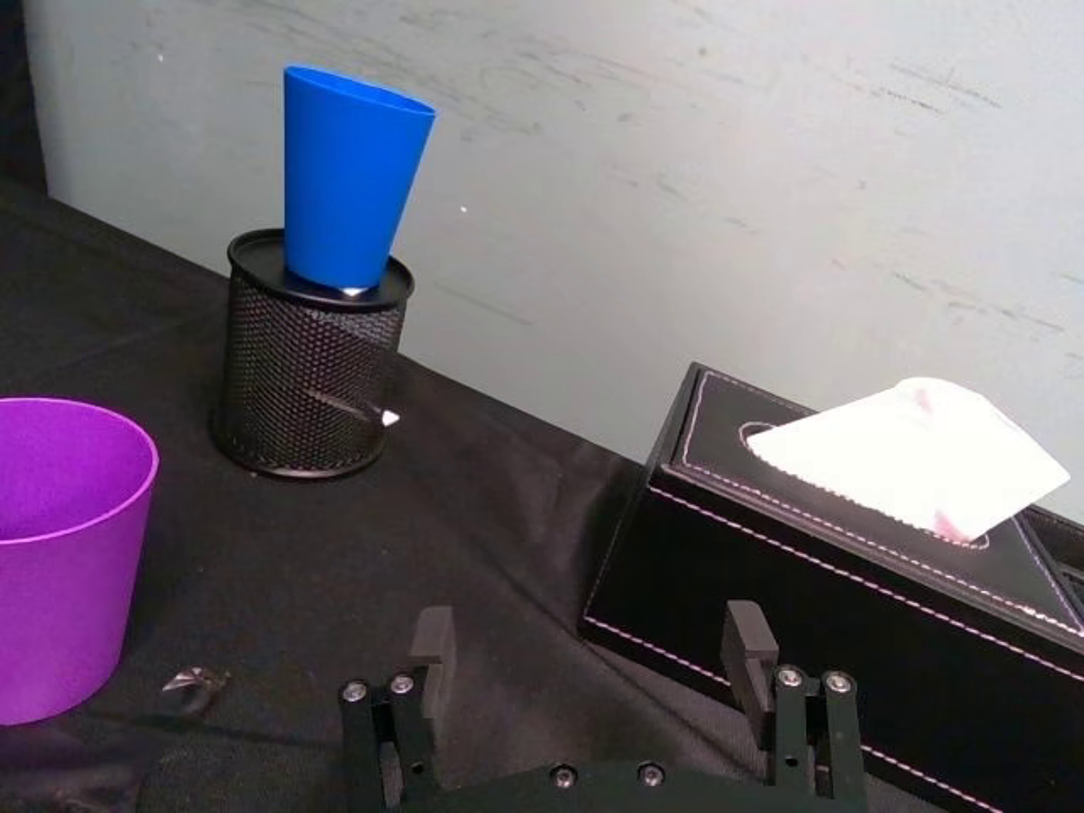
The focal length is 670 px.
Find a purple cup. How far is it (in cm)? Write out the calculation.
Position in the image: (77, 461)
Opposite edges: (79, 403), (79, 702)
Size in the image = 702 − 403 = 299 px
Physical size ≈ 9.2 cm
Depth = focal length × physical size / size in the image = 670 × 9.2 / 299 = 20.6 cm
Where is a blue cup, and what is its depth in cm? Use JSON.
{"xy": [356, 134], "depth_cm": 26.1}
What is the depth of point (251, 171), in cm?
77.2
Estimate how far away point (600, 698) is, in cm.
26.9
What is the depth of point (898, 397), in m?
0.28
